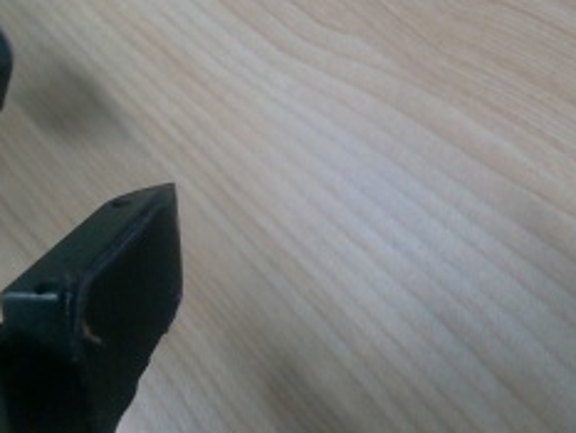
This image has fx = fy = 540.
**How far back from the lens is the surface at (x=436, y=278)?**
The camera is 0.135 m from the surface at (x=436, y=278).

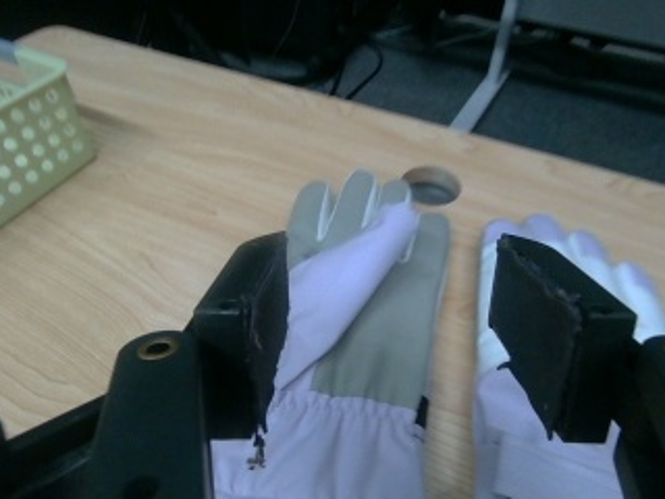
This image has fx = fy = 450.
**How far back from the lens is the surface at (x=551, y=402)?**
The camera is 0.075 m from the surface at (x=551, y=402).

